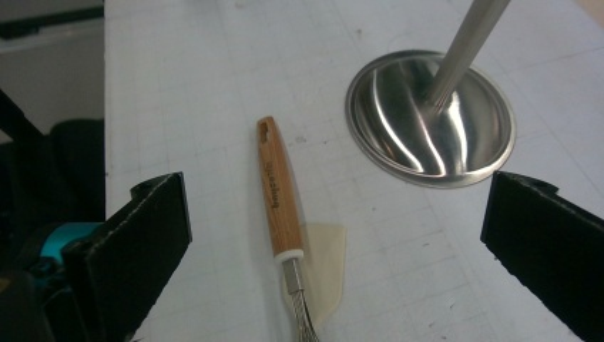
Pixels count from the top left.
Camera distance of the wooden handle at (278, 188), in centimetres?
21.9 centimetres
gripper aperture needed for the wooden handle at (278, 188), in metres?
0.020 metres
